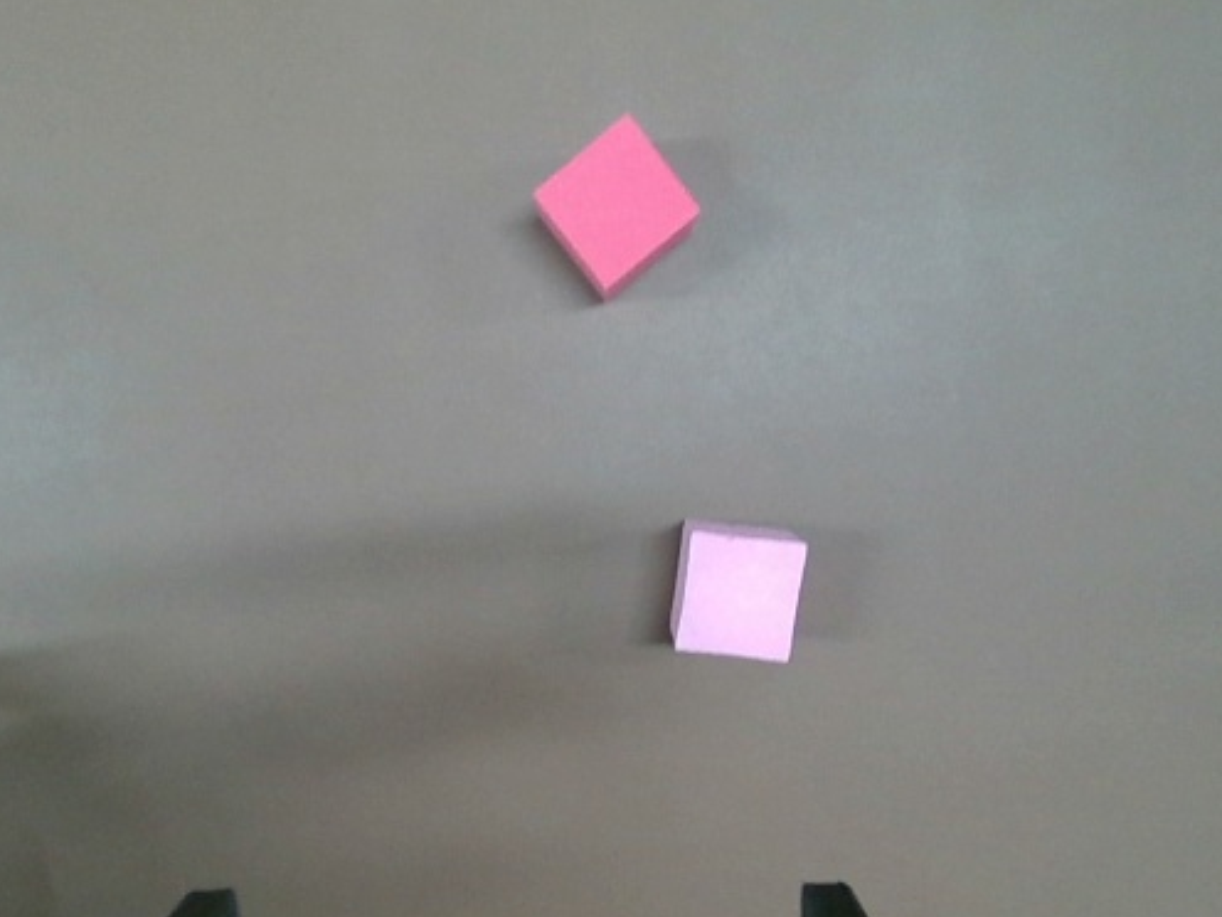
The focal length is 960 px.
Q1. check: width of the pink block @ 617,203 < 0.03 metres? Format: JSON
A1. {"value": false}

